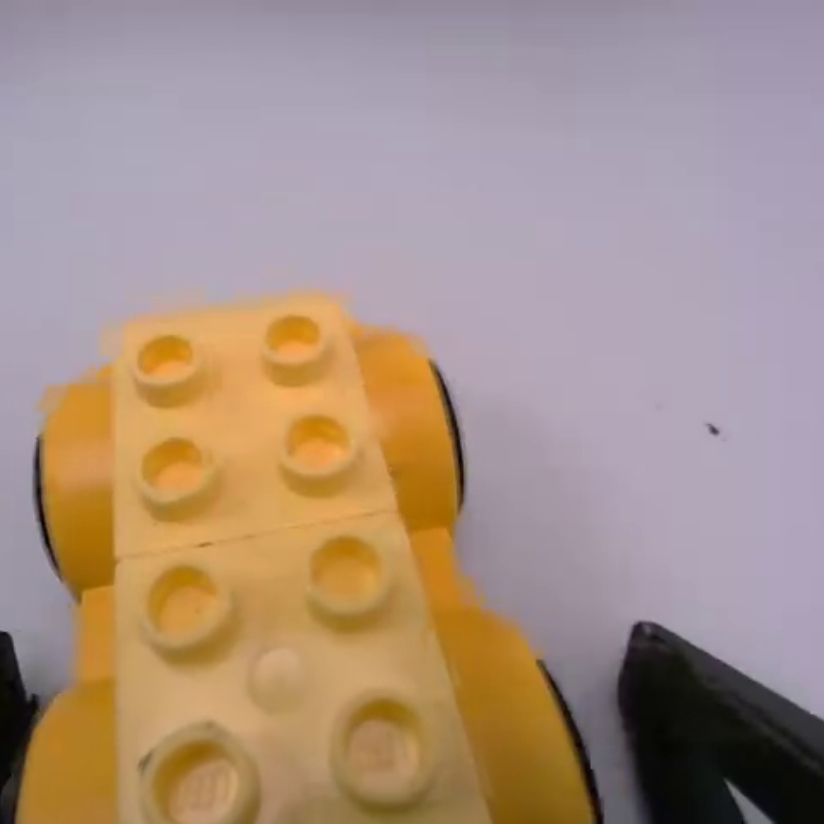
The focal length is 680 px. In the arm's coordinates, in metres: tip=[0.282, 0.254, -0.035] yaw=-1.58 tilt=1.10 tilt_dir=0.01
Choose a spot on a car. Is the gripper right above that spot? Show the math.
Car: at (258, 567)
Where the gripper would land: (322, 666)
Gap right in the picture ≈ -0.006 m
Gap up in the picture ≈ 0.001 m
Picture right, in the arm's axes = (cos(yaw), sin(yaw)) = (cos(-1.58), sin(-1.58)) = (-0.009, -1.000)
Picture up, in the arm's axes = (-sin(yaw), cos(yaw)) = (1.000, -0.009)
Move = gap right · picture right + gap up · picture up = -0.006 · (-0.009, -1.000) + 0.001 · (1.000, -0.009) = (0.001, 0.006) m
Goal = tip + move = (0.282, 0.254) + (0.001, 0.006) = (0.283, 0.260) m
Length of the move = √(0.001² + 0.006²) = 0.006 m
Lined up (within 0.02 m)? 0.006 < 0.02, so yes
